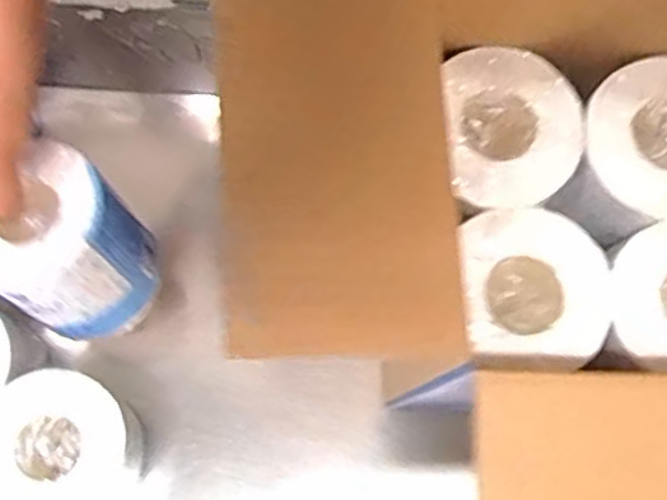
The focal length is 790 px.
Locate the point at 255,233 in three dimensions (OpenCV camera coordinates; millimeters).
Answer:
(-28, -6, 284)

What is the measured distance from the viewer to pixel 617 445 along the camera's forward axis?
31.3 cm

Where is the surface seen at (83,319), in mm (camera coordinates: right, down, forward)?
(-165, 46, 515)

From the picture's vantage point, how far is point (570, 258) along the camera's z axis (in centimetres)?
43.1

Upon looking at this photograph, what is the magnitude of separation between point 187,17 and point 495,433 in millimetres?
417

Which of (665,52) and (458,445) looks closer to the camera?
(665,52)

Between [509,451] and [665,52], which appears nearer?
[509,451]

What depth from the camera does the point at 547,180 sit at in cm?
44.3

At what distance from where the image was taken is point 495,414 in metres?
0.311

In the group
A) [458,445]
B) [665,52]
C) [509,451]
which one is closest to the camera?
[509,451]

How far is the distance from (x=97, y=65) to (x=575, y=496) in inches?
20.49

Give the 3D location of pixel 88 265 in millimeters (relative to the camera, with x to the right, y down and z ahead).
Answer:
(-148, 9, 472)

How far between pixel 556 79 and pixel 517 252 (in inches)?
4.15

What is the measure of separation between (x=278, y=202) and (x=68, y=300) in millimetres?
245

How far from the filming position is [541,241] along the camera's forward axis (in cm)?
43.3

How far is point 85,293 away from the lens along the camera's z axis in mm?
491

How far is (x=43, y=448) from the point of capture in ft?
1.646

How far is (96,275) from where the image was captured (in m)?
0.484

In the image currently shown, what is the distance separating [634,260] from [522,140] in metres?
0.091

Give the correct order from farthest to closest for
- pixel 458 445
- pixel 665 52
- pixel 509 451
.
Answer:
1. pixel 458 445
2. pixel 665 52
3. pixel 509 451

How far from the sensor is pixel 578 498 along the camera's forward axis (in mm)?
309
